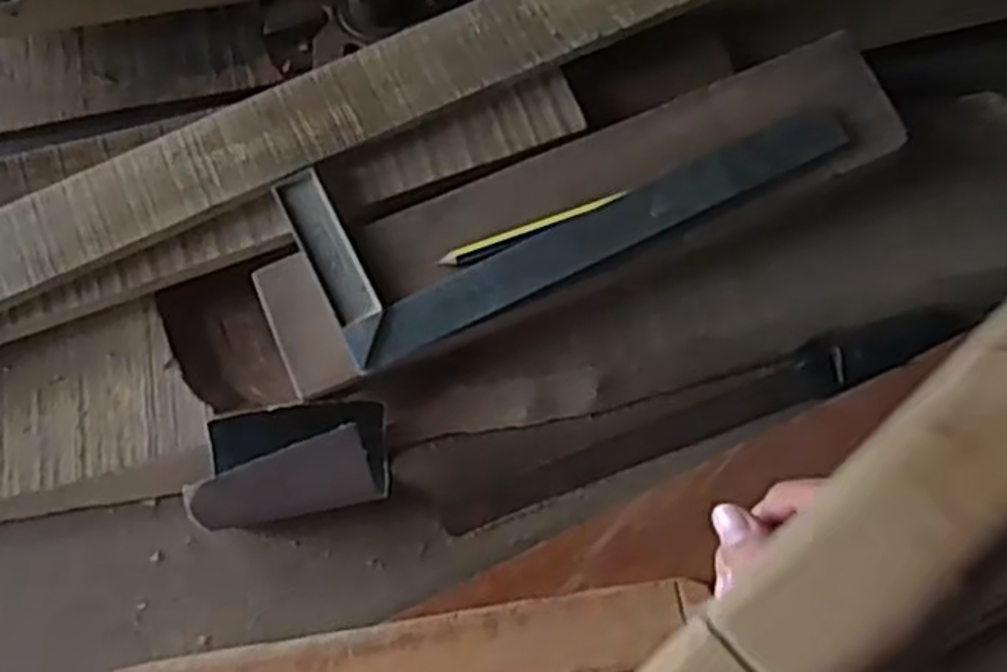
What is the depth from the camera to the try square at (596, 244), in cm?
52.3
